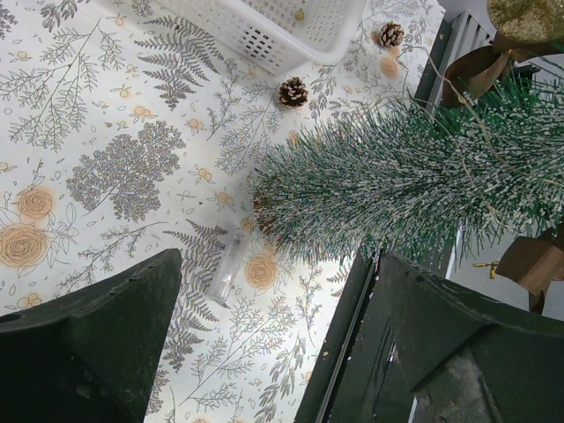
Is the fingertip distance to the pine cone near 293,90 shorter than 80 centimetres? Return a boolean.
True
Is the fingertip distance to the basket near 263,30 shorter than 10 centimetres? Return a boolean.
False
